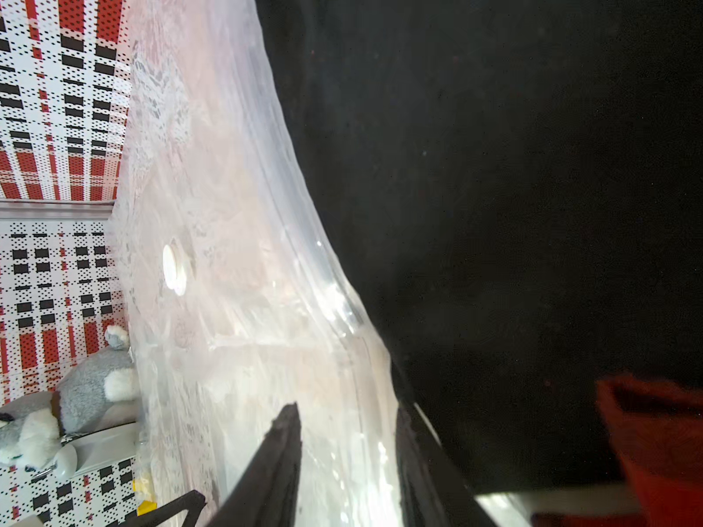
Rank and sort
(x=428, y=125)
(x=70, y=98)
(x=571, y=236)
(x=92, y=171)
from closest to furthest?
(x=571, y=236), (x=428, y=125), (x=70, y=98), (x=92, y=171)

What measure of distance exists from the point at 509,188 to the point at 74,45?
1.813 feet

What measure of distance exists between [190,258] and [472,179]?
0.272m

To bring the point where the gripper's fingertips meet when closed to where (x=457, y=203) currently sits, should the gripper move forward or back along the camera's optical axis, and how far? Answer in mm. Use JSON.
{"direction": "back", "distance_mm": 19}

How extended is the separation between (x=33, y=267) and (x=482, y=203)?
0.931 meters

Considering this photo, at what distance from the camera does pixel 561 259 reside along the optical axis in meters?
0.064

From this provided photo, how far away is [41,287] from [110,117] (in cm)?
42.4

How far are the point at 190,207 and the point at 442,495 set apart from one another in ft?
0.912

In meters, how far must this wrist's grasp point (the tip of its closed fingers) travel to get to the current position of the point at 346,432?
0.042

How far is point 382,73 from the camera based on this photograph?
9.5 cm

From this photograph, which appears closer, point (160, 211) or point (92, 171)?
point (160, 211)

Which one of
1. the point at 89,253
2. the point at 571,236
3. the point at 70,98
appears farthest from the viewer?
the point at 89,253

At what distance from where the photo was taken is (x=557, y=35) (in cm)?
6.5

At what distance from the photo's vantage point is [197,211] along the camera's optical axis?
25.1 cm

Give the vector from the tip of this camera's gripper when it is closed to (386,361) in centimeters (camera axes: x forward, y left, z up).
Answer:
(1.5, -1.5, 1.5)

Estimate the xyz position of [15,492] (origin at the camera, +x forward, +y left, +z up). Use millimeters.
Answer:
(556, 652, -414)

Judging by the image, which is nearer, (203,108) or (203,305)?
(203,108)

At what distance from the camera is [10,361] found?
584 millimetres

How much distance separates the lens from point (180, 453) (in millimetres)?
355

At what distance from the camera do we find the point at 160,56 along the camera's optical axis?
1.012ft

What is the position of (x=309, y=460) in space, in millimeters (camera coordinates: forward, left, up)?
(154, 22, -95)

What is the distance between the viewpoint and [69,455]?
0.490 m

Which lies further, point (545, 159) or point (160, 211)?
point (160, 211)

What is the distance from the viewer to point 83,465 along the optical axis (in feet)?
1.633

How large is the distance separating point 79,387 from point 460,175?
74.3 centimetres

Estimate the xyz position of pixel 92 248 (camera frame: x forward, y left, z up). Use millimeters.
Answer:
(712, 646, 35)

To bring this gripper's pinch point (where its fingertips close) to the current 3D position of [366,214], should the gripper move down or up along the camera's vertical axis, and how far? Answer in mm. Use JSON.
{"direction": "up", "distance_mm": 65}
